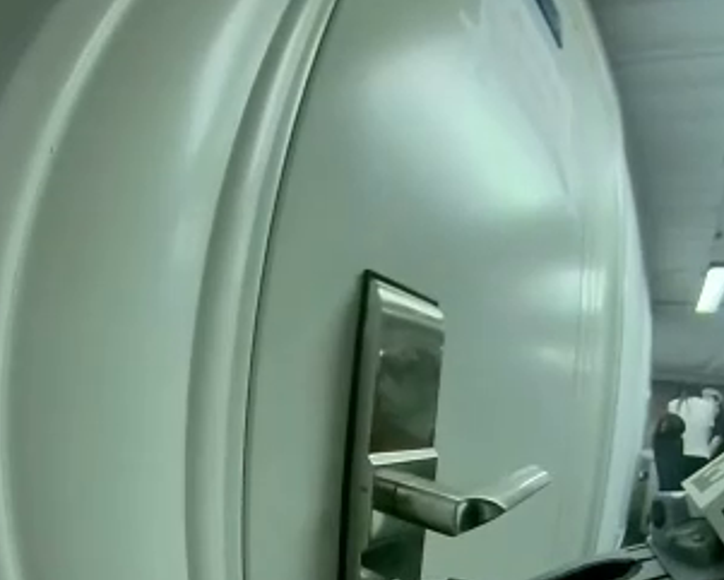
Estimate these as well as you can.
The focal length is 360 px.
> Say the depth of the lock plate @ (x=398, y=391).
0.203 m
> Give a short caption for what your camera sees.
Close-up of a pale door with a shiny metal handle
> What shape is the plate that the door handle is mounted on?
A tall, upright rectangle
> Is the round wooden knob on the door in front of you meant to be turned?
The door doesn't have a round wooden knob; it has a metal lever handle.
